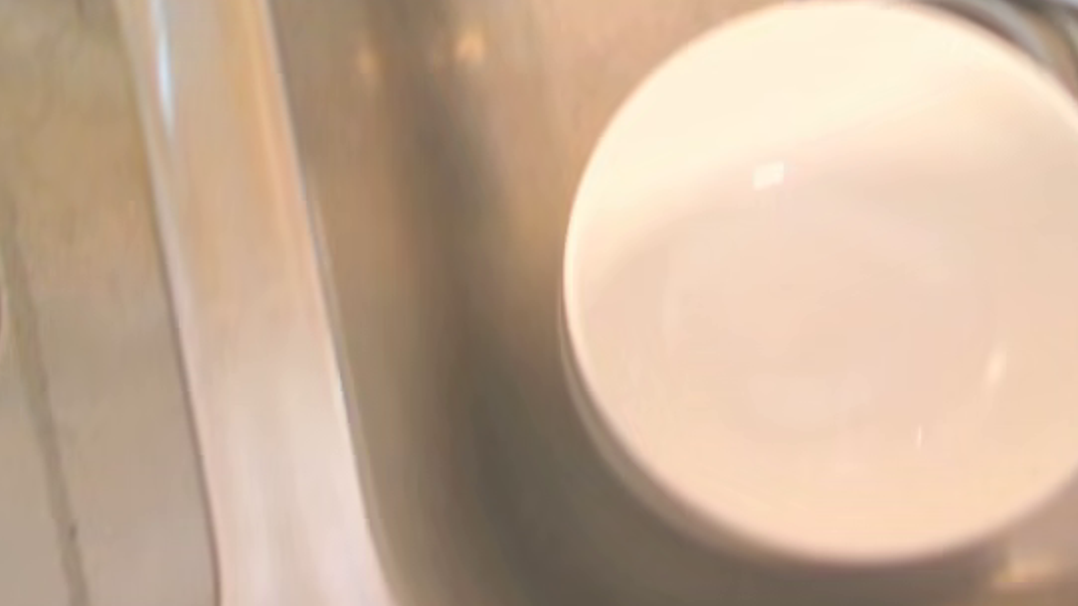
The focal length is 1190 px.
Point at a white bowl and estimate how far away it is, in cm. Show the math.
Position in the image: (854, 295)
Endpoints: (854, 0), (854, 561)
Size in the image = 561 - 0 = 561 px
Real size ≈ 13.8 cm
Distance from the camera = focal length · real size / size in the image = 1190 · 13.8 / 561 = 29.3 cm
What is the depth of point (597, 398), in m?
0.302
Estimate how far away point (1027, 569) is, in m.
0.382
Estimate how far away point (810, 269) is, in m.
0.314
